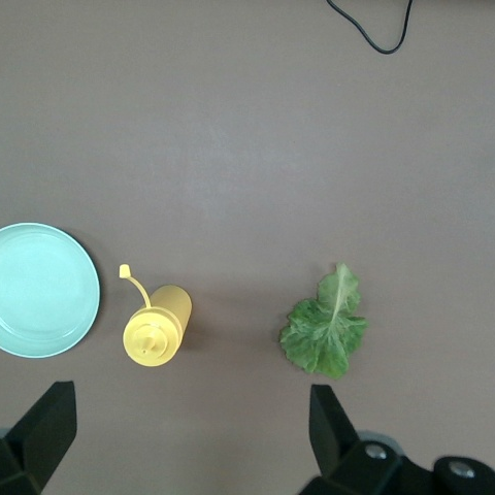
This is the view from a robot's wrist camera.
In the horizontal range covered by the yellow squeeze bottle at 155,329 and the leaf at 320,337, is the leaf at the left or right end? right
If the yellow squeeze bottle at 155,329 slid into the leaf, which way would the leaf get knocked from the camera's view, right or left? right
Would the plate at 31,281 be right of centre in a horizontally flipped copy of this image? yes
